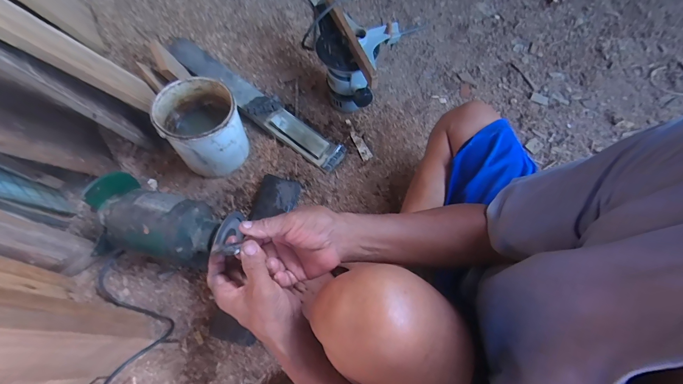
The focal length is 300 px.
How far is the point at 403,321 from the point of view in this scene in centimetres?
26.4

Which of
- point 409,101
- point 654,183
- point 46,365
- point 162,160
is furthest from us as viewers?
point 409,101

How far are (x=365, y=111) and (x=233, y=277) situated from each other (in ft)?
2.096

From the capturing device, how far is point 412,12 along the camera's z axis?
1.066 metres

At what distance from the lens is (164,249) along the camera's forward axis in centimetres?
56.5

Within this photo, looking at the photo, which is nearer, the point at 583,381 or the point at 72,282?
the point at 583,381

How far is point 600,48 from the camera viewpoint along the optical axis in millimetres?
943

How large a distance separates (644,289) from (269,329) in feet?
1.059

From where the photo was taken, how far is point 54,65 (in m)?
0.556

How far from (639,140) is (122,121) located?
0.903 m

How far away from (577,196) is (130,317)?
2.554ft

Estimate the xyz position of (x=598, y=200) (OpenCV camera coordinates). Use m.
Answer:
(0.211, 0.007, 0.248)

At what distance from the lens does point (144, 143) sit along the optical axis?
76.1cm

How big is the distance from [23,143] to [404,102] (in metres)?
0.895

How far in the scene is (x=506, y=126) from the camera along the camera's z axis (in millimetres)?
597

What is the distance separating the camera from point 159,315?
2.187 feet

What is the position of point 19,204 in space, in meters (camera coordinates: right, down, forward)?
(-0.677, 0.027, 0.634)

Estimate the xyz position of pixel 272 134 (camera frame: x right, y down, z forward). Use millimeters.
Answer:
(-197, -163, 858)

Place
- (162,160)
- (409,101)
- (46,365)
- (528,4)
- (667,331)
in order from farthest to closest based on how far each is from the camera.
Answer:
(528,4)
(409,101)
(162,160)
(46,365)
(667,331)

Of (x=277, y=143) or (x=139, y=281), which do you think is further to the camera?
(x=277, y=143)

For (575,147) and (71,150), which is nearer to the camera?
(71,150)

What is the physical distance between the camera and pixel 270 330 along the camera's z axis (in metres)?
0.337

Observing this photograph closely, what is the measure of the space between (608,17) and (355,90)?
35.02 inches
